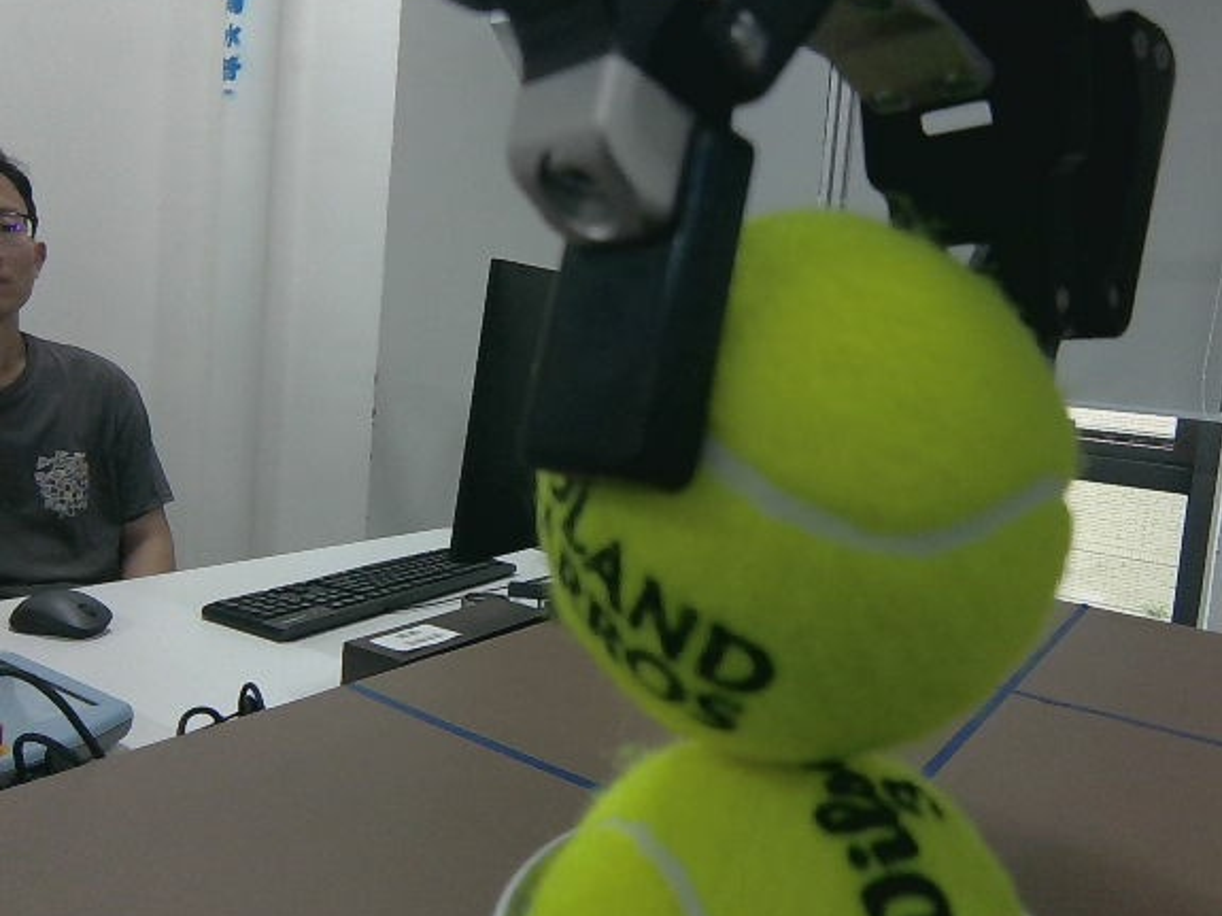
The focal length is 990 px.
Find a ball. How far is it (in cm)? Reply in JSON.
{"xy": [846, 574], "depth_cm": 10.5}
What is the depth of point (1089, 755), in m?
0.75
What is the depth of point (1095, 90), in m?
0.17
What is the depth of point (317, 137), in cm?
238.4
